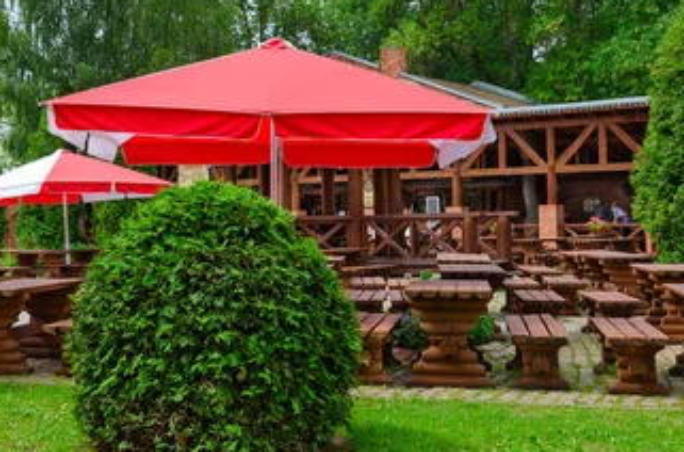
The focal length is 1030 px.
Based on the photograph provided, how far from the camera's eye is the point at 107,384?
17.1ft

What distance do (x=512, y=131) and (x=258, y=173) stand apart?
7253 mm

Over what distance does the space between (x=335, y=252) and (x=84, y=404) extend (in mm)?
6135

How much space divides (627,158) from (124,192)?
18.8 m

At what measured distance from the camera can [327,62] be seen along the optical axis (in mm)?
8786

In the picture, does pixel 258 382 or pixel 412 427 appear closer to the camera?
pixel 258 382

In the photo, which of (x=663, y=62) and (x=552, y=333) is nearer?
(x=552, y=333)

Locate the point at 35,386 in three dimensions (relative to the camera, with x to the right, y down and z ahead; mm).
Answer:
(-2357, 1242, 7801)

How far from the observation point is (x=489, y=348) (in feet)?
32.9

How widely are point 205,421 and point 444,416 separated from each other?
6.43ft

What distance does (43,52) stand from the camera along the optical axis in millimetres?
27686

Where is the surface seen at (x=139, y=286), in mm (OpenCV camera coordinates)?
(-1044, 315, 5262)

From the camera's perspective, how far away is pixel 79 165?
1513 centimetres

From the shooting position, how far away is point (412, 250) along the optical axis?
12.5 m

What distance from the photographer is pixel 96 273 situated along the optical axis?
5.46m

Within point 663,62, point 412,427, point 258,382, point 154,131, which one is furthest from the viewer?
point 663,62

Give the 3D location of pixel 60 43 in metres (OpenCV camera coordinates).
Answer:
(-7.82, -5.07, 27.83)

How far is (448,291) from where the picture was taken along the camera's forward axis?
7.45 meters

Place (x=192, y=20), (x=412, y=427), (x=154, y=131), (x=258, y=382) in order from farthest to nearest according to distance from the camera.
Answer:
(x=192, y=20) → (x=154, y=131) → (x=412, y=427) → (x=258, y=382)

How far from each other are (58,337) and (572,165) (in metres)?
21.4

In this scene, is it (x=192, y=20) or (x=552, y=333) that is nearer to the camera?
(x=552, y=333)

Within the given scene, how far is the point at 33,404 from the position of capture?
22.8 feet

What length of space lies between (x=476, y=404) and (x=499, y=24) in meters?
38.8
